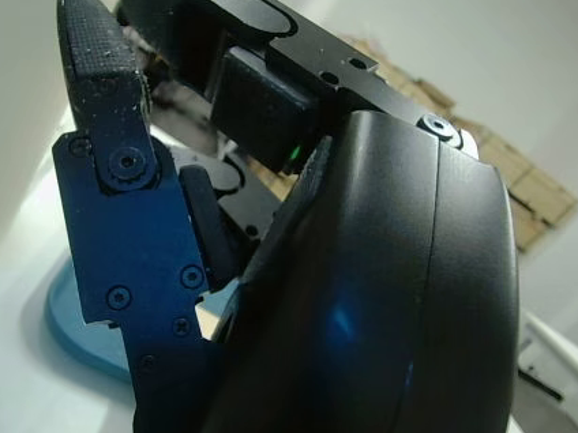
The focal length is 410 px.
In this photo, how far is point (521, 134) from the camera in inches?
129.11

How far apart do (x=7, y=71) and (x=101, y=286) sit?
131mm

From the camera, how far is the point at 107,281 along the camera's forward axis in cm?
6.7

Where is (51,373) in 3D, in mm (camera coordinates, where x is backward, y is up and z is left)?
(-182, -76, 113)

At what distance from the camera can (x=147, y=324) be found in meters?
0.068

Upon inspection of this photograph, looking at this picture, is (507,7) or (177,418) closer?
(177,418)

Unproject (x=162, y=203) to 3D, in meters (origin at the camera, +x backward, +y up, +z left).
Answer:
(-0.070, 0.002, 0.022)

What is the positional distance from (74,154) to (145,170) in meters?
0.013

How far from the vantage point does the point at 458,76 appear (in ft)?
10.498

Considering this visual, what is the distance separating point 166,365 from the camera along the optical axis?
0.224 ft

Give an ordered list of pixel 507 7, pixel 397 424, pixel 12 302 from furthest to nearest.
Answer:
pixel 507 7 → pixel 12 302 → pixel 397 424

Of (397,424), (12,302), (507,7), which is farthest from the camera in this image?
(507,7)

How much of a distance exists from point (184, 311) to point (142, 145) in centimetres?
3.0

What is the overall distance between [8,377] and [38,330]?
31 millimetres

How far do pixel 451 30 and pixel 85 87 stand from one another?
3554mm

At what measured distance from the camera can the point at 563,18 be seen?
3144mm

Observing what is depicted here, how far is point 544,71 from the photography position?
3.203 meters

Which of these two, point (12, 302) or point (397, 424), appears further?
point (12, 302)

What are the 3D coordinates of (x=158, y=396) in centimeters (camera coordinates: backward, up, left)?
(-6.8, -3.1, 2.2)

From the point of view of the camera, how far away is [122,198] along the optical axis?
2.67 inches

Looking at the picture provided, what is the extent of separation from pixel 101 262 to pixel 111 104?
2.8 cm

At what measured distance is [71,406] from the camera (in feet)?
0.588

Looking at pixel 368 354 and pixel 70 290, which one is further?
pixel 70 290
